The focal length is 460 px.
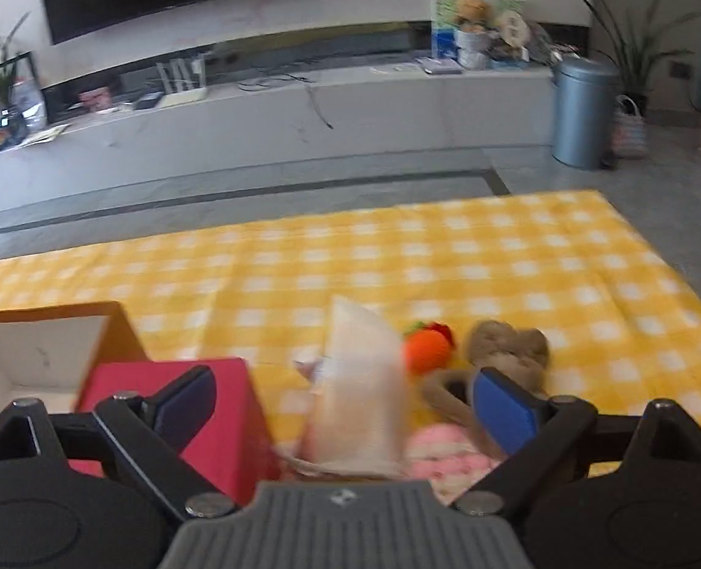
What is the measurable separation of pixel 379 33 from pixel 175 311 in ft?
5.04

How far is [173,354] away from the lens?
1.425 ft

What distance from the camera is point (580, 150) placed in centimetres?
146.3

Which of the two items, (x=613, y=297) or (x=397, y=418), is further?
(x=613, y=297)

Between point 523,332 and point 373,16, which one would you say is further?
point 373,16

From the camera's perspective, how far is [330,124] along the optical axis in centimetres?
158.2

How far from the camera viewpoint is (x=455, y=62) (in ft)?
5.26

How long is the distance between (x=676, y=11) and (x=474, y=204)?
77.66 inches

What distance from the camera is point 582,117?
1388 mm

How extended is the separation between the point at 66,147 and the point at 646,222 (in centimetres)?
213.7

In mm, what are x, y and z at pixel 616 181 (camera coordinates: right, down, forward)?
(946, -355, 1410)

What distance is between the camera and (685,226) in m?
1.18

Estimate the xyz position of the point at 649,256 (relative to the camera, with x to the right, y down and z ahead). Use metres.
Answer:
(0.368, -0.030, 0.479)

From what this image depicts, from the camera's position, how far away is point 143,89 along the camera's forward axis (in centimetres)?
167.1

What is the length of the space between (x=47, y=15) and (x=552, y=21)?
208.6 cm

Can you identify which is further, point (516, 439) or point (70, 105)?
point (70, 105)

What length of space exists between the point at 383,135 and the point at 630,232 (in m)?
1.22

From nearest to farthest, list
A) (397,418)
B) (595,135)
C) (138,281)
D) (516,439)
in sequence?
(516,439), (397,418), (138,281), (595,135)

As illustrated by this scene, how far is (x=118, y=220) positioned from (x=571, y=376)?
1.54 meters

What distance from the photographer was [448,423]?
1.160 feet

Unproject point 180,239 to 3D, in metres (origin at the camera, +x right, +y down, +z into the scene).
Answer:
(-0.234, -0.061, 0.602)

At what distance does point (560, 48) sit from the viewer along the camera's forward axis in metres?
1.56

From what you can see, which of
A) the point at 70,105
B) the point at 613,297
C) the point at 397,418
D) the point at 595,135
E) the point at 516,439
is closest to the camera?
the point at 516,439
